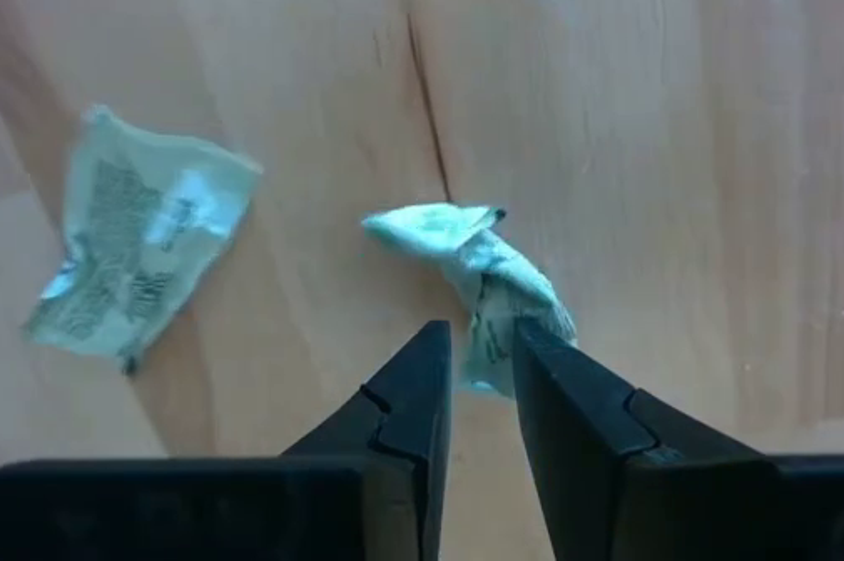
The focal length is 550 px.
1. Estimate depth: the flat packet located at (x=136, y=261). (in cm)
11.0 centimetres.
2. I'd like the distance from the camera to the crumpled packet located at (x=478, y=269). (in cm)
10.6 centimetres.
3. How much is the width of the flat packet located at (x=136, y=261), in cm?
2.9 centimetres.
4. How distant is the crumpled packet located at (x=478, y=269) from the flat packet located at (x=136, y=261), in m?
0.069 metres.
